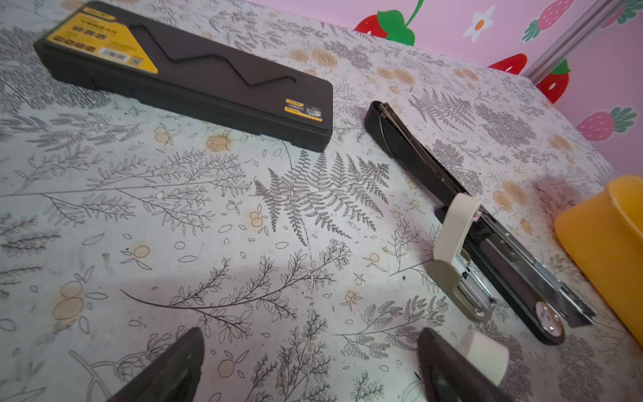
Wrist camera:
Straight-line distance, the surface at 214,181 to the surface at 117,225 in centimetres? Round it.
Around 7 centimetres, point to point.

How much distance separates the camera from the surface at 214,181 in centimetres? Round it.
Roughly 19 centimetres from the viewpoint.

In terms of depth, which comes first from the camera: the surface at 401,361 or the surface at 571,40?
Closer: the surface at 401,361

